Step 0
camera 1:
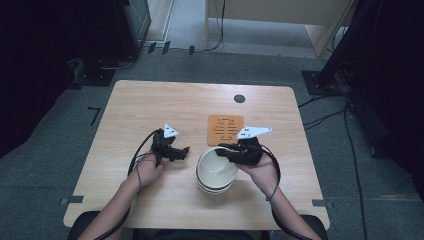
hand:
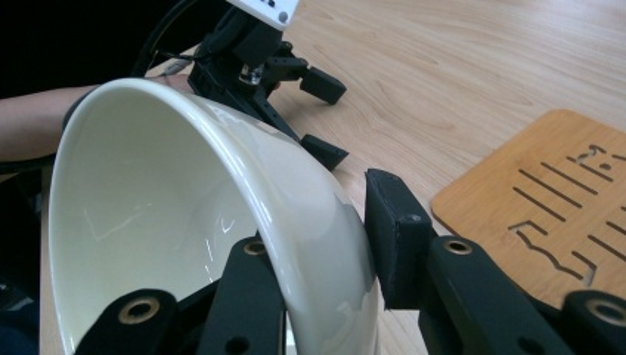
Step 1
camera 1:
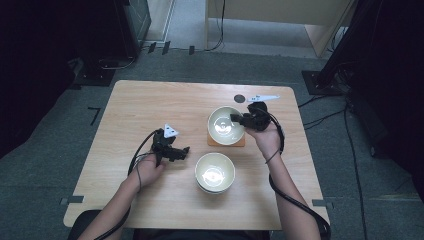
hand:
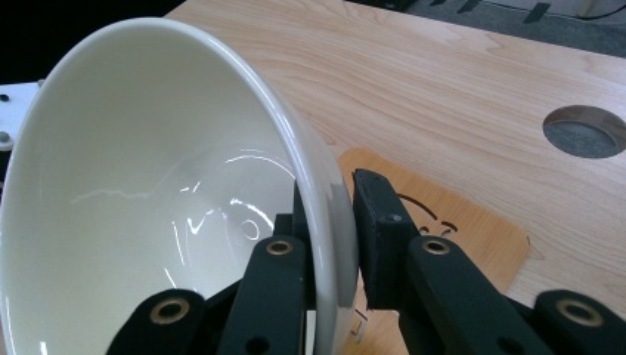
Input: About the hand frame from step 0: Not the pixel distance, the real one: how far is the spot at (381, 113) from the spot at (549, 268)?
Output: About 175 mm, straight-line.
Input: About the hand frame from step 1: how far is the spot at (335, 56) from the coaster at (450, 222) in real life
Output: Around 214 mm, point to point.
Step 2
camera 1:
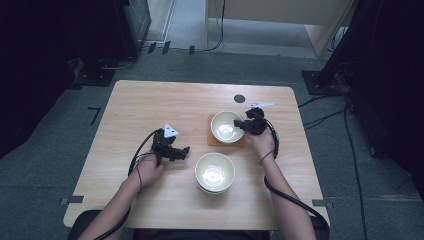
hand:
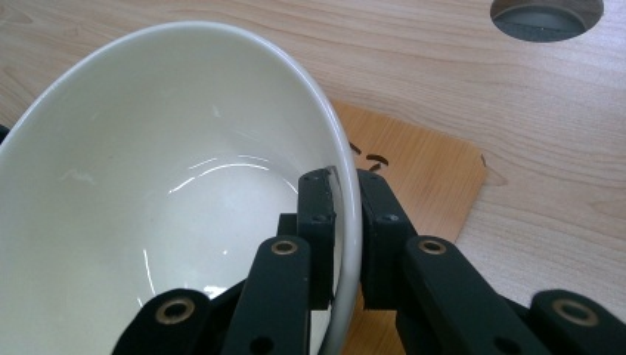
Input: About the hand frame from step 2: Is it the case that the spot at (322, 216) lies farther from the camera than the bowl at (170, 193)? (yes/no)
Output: No.
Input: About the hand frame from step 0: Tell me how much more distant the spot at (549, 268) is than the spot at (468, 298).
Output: Something like 123 mm.
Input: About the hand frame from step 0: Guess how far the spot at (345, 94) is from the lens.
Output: The camera is 326 mm from the spot at (345, 94).
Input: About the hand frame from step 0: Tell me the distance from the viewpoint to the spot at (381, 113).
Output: Roughly 296 mm from the viewpoint.
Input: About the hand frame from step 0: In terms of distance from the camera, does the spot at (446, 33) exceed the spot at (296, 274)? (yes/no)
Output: Yes.
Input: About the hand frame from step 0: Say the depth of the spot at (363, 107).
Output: Roughly 307 mm from the viewpoint.
